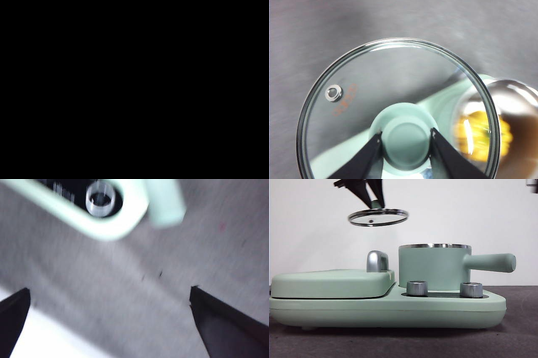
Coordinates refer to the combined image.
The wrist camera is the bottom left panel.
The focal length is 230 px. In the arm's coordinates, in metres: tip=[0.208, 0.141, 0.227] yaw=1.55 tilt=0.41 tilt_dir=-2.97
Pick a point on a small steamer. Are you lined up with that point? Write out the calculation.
Small steamer: pixel (159, 181)
Going straight down, the gripper lands at: (121, 265)
Error right in the image ≈ 0.036 m
Error up in the image ≈ 0.086 m
Image right, in the arm's axes = (cos(yaw), sin(yaw)) = (cos(1.55), sin(1.55)) = (0.021, 1.000)
Image up, in the arm's axes = (-sin(yaw), cos(yaw)) = (-1.000, 0.021)
Move = error right × image right + error up × image up = 0.036 × (0.021, 1.000) + 0.086 × (-1.000, 0.021) = (-0.085, 0.038) m
Target = tip + move = (0.208, 0.141) + (-0.085, 0.038) = (0.123, 0.179) m
Length of the move = √((-0.085)² + 0.038²) = 0.093 m
Lined up (within 0.02 m)? 0.093 ≥ 0.02, so no
